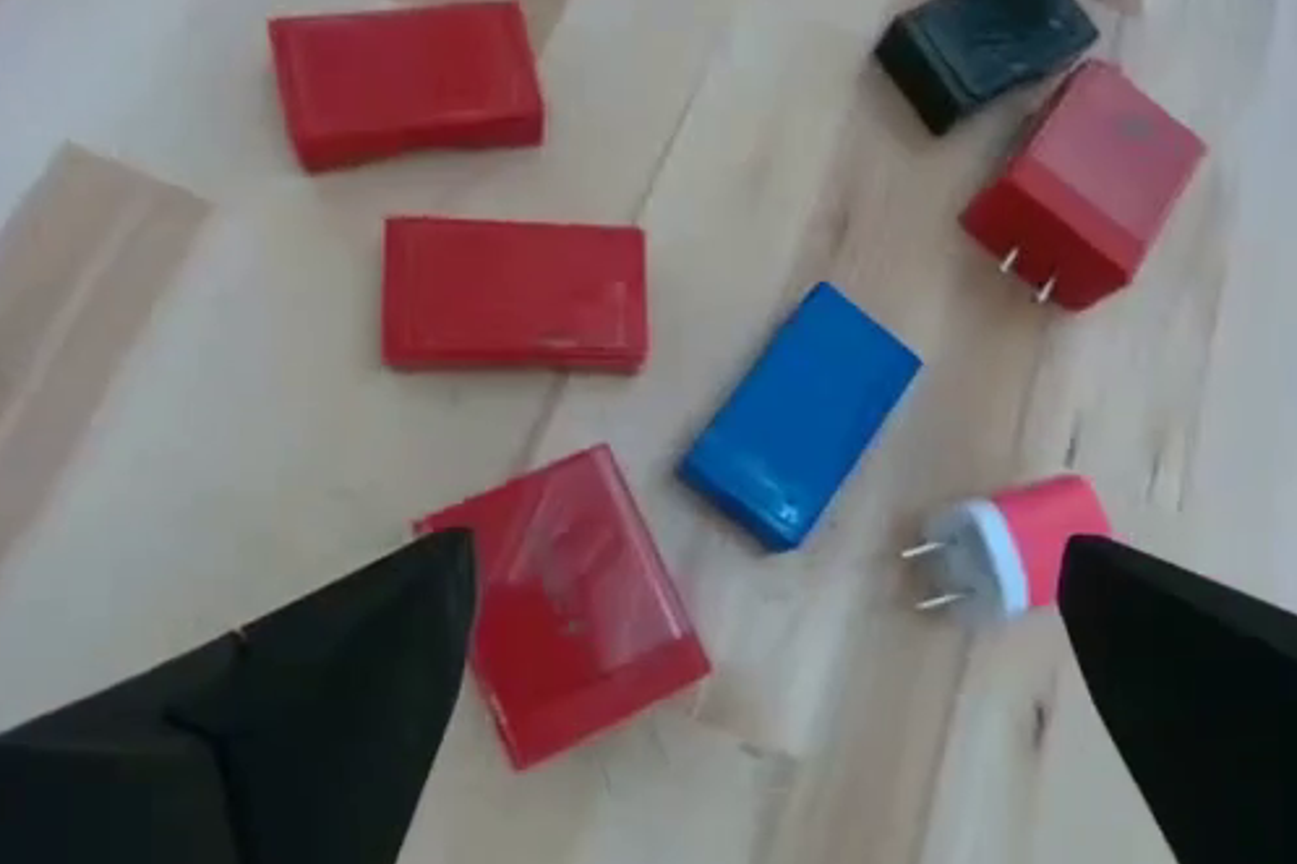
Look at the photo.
(1) How wide should I open the fingers to get around the red block at column 400, row 79? Give it in centimetres. Number only.
Solution: 3.5
(2) What's your best estimate of how long the red block at column 400, row 79 is? Give it in centimetres. Number only.
Solution: 6.1
(3) Which sits in front relative to the camera, the black block at column 998, row 30 or the red block at column 400, row 79?
Solution: red block
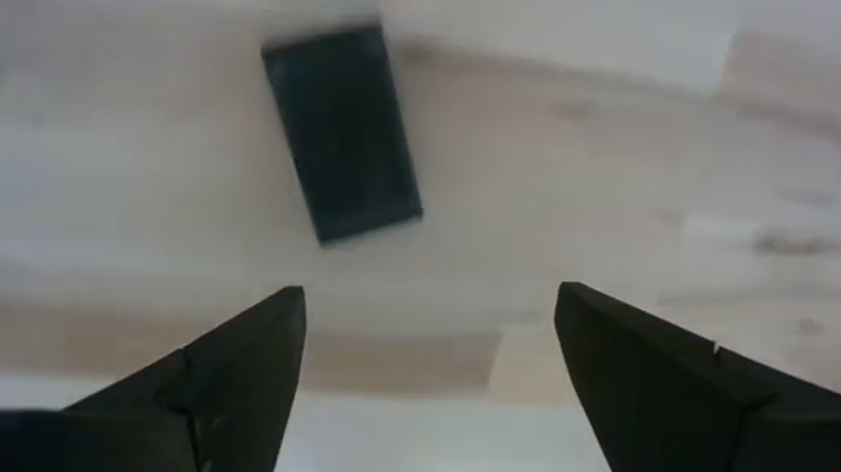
(4) How wide should I open the fingers to get around the dark rectangle at column 329, row 68? Give it in centimetres. Number only.
Solution: 3.3
(5) What's your best estimate of how long the dark rectangle at column 329, row 68 is? Give it in centimetres. Number only.
Solution: 5.8
